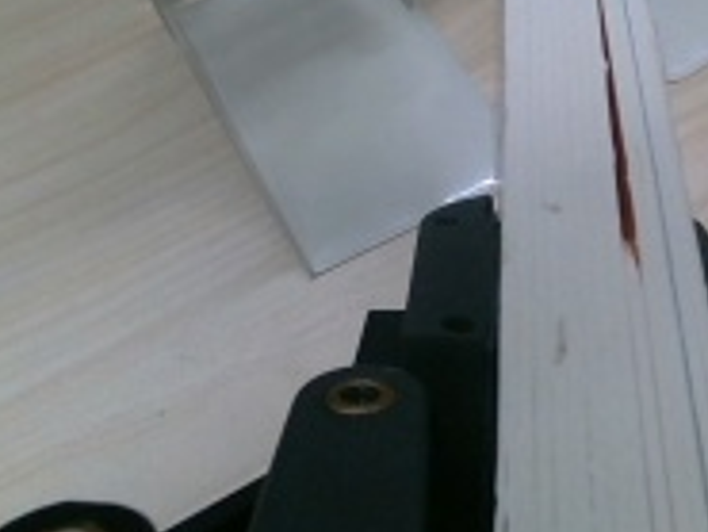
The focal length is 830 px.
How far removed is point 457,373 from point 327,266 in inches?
7.76

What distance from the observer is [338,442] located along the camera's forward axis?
0.230ft

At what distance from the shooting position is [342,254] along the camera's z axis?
10.94 inches

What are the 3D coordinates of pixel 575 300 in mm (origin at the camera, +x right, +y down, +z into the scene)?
(21, 3, 76)

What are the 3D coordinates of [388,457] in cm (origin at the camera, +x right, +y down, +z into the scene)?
(0.3, 1.5, 6.8)

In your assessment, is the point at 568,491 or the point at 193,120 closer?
the point at 568,491

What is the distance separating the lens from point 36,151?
315mm

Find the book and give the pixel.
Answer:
[591, 155]

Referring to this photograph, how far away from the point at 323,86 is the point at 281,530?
0.870 feet

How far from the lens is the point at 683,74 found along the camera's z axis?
0.292m

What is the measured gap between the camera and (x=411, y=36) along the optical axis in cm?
31.8

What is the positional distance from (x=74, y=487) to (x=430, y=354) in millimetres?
202

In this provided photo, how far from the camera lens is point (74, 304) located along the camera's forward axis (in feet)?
0.932

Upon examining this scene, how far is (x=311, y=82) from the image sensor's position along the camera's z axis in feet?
1.026

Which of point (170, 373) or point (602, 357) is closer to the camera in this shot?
point (602, 357)

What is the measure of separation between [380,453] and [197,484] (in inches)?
7.66

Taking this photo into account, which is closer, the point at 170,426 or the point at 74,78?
the point at 170,426

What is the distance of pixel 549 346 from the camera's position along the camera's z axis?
73 mm
